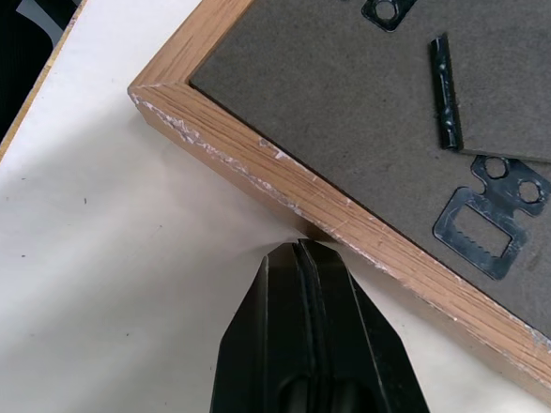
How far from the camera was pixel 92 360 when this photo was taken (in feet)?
0.309

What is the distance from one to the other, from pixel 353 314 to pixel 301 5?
2.86 inches

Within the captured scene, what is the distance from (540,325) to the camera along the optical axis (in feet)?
0.289

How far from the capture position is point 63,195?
9.8 cm

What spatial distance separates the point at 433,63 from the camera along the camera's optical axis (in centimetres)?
9.3

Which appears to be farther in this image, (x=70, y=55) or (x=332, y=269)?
(x=70, y=55)

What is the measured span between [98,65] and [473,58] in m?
0.102

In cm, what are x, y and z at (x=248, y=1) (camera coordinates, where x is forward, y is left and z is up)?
(8.8, 0.6, 4.9)

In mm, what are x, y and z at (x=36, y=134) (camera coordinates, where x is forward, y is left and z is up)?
(99, 65, 19)

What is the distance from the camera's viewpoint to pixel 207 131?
82 millimetres

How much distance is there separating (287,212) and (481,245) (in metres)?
0.047

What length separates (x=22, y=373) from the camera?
9.2cm

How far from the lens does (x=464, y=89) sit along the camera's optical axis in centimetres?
9.3

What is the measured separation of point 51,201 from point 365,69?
8.8 centimetres

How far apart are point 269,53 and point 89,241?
0.067 meters

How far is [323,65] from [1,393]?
114 mm

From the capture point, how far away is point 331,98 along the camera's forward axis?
88 millimetres

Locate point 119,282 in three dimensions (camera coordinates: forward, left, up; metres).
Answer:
(0.098, 0.041, -0.020)

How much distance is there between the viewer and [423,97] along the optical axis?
0.091 m
